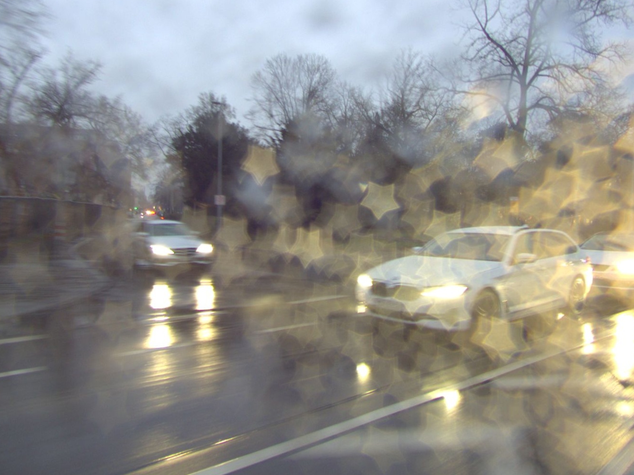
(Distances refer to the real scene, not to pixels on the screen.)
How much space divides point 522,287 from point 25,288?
30.4ft

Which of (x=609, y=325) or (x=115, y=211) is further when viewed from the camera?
(x=115, y=211)

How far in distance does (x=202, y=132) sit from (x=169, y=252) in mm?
30111

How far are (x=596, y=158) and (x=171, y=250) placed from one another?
971 inches

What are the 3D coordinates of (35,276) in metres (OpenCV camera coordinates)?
(-6.87, 0.93, 11.09)

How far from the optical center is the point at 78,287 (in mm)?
9935

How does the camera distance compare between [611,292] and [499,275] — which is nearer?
[499,275]

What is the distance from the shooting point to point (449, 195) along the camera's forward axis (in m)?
60.2

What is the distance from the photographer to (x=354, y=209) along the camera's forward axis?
34.6 meters

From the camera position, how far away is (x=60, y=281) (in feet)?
34.9

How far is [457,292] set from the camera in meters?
6.34

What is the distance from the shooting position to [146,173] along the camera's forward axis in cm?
6420

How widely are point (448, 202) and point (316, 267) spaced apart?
1478 inches

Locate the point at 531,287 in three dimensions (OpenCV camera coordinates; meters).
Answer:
(3.11, 0.69, 7.29)

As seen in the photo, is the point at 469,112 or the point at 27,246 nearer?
the point at 27,246

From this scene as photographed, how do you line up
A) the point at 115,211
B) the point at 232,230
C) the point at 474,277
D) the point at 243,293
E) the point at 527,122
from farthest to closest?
1. the point at 115,211
2. the point at 527,122
3. the point at 232,230
4. the point at 243,293
5. the point at 474,277

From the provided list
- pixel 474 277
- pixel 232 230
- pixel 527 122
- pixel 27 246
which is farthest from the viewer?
pixel 527 122

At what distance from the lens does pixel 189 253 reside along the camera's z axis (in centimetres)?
1402

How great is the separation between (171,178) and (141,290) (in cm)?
3556

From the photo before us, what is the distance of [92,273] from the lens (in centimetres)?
1236

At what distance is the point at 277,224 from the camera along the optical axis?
30318mm

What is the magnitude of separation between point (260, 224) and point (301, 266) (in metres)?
5.10

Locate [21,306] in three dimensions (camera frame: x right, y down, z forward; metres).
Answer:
(-5.04, 1.14, 7.75)
